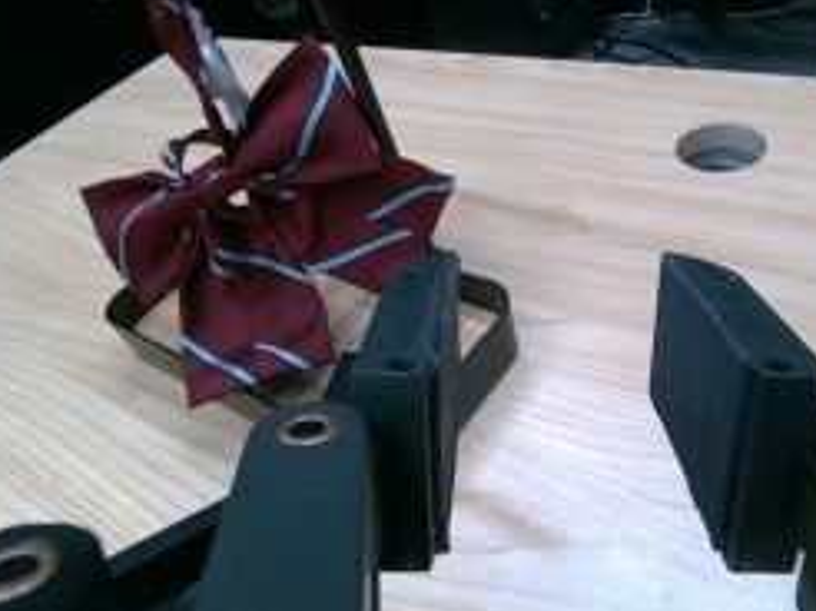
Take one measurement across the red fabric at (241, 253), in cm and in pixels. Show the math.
True size ≈ 15.3 cm
Edges: (194, 404), (310, 40)
Size in the image = sqrt((310 - 194)^2 + (404 - 40)^2) = 382 px
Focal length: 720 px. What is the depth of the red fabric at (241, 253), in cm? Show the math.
Depth = focal length * true size / size in the image = 720 * 15.3 / 382 = 28.8 cm
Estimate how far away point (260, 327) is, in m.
0.306
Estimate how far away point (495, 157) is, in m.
0.446
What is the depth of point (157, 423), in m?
0.338
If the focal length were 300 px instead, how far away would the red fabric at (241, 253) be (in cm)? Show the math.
Depth = focal length * true size / size in the image = 300 * 15.3 / 382 = 12.0 cm
